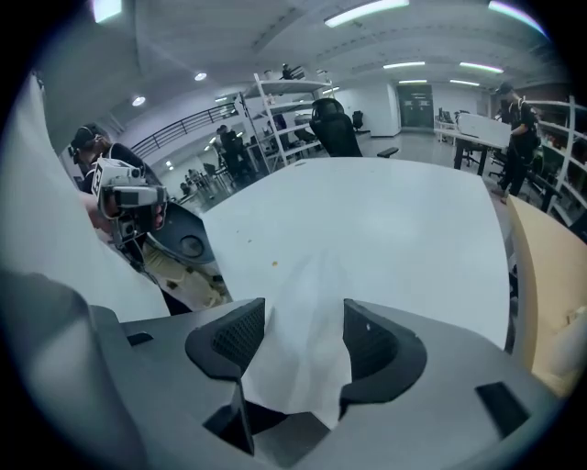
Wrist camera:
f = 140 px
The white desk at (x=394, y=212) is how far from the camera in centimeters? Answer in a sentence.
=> The camera is separated from the white desk at (x=394, y=212) by 21.5 centimeters.
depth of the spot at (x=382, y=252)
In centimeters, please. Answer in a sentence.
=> From the lens, the spot at (x=382, y=252) is about 16.7 centimeters away.
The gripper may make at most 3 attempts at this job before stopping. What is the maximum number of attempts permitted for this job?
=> 3 attempts
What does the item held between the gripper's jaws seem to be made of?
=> Thin white paper or tissue
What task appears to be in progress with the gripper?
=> Wiping a table
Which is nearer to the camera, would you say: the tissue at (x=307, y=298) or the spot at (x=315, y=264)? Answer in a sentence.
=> Between the tissue at (x=307, y=298) and the spot at (x=315, y=264), the one more in the foreground is the tissue at (x=307, y=298).
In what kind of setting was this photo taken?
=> The photo was taken in a large indoor workspace with ceiling lights and shelving.
